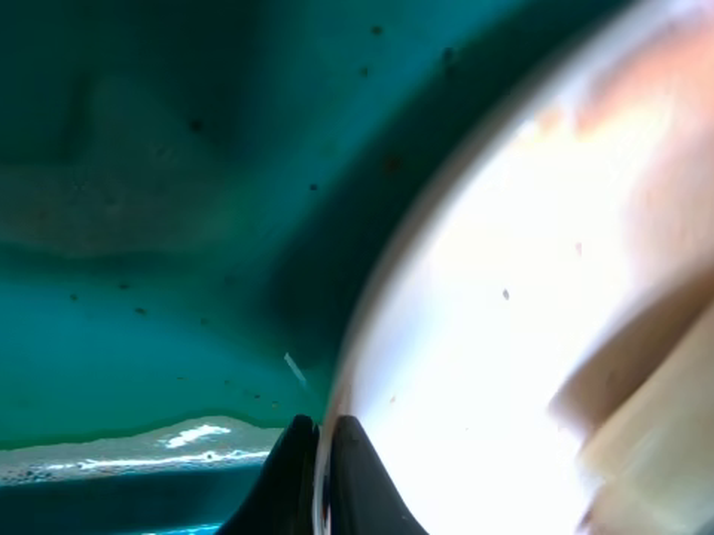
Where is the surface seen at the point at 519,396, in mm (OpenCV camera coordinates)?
(41, 33, 125)

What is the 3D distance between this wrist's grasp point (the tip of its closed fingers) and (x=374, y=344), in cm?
2.3

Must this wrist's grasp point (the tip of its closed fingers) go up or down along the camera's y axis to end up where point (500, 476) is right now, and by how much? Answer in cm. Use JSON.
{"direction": "down", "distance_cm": 2.5}

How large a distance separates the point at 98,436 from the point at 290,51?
88 mm

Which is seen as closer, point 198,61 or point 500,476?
point 198,61

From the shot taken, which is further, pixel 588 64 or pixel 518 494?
pixel 518 494

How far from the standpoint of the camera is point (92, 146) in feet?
0.222

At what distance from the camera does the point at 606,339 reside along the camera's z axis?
12.4 cm

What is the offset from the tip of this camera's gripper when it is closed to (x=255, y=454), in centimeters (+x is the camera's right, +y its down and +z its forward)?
(-1.7, 1.1, 1.9)

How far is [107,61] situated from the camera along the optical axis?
6.2 cm

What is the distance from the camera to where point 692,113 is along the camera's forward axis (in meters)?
0.098

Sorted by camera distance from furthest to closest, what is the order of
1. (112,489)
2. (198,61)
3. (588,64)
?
(112,489), (588,64), (198,61)

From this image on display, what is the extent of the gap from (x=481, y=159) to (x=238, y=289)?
2.00 inches

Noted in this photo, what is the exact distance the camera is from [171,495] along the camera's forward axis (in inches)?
4.48

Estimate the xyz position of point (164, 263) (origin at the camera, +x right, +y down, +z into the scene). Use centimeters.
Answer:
(-3.4, -0.1, 8.2)

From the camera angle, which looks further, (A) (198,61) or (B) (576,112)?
(B) (576,112)

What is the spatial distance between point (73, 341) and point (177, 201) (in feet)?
0.114

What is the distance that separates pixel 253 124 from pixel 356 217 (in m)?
0.026

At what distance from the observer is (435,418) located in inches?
4.76

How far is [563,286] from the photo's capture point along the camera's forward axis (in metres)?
0.111

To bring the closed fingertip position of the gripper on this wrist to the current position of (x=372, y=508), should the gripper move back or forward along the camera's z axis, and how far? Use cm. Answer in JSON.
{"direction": "back", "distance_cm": 3.5}

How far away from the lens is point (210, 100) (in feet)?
0.225

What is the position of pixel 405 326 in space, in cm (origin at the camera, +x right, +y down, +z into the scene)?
(1.0, 1.3, 10.5)

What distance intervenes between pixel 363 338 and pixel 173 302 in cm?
4.0

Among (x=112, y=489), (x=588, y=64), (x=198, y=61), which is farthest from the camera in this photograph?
(x=112, y=489)

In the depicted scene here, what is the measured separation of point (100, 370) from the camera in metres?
0.090
